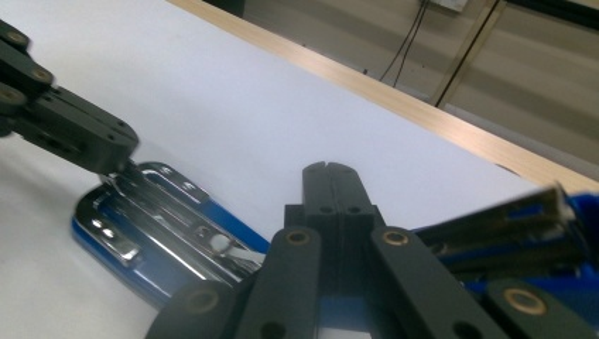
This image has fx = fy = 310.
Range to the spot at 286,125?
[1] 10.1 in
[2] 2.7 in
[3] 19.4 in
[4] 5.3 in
1
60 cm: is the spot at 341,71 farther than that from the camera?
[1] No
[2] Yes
1
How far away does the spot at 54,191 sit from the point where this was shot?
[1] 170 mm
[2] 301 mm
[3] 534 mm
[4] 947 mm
1
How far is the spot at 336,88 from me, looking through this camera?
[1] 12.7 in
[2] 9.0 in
1
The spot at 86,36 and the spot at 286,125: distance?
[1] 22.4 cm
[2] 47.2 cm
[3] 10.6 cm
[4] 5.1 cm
1
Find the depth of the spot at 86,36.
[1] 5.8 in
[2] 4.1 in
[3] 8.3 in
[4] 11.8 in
4
